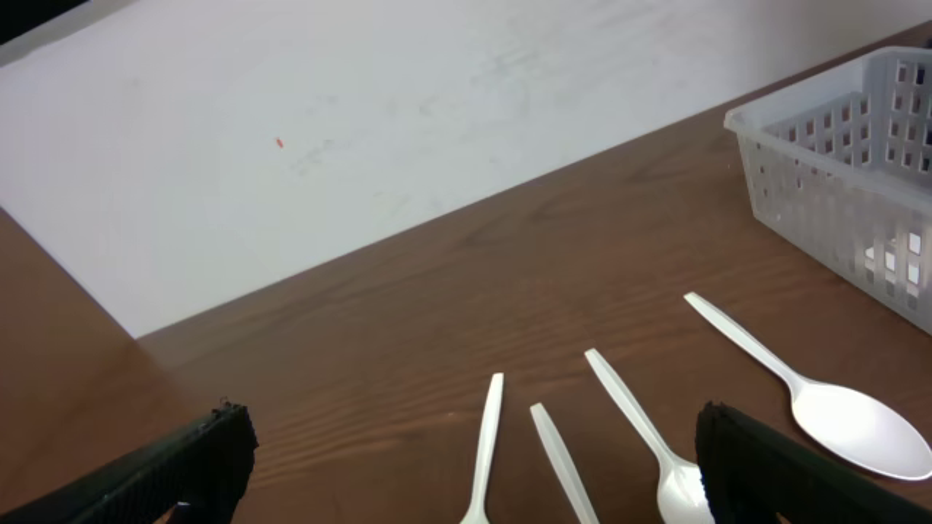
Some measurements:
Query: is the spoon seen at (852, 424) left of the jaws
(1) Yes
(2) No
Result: (2) No
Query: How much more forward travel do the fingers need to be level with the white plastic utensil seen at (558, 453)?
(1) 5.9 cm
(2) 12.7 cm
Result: (2) 12.7 cm
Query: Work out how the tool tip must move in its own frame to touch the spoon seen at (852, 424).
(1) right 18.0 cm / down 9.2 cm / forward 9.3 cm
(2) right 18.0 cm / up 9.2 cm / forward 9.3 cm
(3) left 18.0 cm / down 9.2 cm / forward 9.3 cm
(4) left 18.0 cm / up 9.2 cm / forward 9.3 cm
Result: (1) right 18.0 cm / down 9.2 cm / forward 9.3 cm
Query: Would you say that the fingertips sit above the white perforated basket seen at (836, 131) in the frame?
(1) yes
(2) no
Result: (2) no
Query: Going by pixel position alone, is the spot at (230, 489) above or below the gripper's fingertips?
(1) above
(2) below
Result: (2) below
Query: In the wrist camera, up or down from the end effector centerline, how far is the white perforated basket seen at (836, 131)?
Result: up 0.6 cm
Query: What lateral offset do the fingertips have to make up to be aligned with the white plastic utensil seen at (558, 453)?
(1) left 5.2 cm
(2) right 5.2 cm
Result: (2) right 5.2 cm
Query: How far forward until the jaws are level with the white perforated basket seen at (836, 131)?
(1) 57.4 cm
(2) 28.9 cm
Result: (2) 28.9 cm
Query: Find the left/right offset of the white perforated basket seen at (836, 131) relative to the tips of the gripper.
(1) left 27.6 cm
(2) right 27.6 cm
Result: (2) right 27.6 cm
